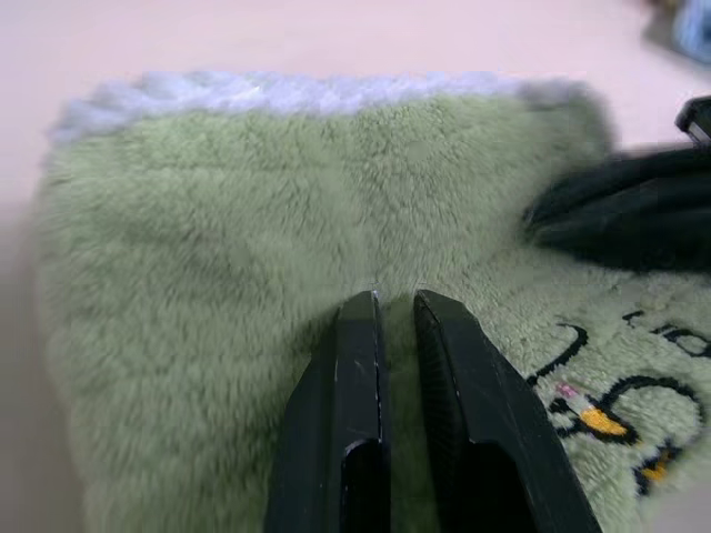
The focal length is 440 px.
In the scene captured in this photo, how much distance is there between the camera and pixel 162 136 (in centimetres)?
8.8

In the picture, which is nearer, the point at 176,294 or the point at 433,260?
the point at 176,294

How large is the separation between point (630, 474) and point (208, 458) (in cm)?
7.9

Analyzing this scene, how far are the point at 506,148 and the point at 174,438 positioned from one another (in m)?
0.112

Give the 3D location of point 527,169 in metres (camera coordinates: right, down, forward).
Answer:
(0.051, -0.029, 0.129)

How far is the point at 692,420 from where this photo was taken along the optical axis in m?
0.093

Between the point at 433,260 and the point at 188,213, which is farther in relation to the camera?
the point at 433,260

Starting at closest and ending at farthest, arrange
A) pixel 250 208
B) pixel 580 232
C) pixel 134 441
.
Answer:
1. pixel 134 441
2. pixel 250 208
3. pixel 580 232

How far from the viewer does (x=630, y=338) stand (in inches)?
4.35

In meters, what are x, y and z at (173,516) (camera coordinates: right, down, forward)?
(-0.027, 0.038, 0.065)

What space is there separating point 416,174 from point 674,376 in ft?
0.255

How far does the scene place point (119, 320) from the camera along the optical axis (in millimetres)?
73

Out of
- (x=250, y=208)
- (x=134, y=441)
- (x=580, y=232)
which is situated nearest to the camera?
(x=134, y=441)

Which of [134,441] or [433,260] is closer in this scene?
[134,441]

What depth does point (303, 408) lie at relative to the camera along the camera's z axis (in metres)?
0.062

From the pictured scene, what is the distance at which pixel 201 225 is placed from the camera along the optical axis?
8.4 cm

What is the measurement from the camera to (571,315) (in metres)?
0.113

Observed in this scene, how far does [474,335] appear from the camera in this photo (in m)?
0.075

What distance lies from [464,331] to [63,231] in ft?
0.229

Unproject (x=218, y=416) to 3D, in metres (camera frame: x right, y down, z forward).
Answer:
(-0.023, 0.025, 0.074)

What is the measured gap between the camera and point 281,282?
0.089m

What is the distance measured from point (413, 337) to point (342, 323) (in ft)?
0.077

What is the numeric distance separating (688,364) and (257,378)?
10.0 cm
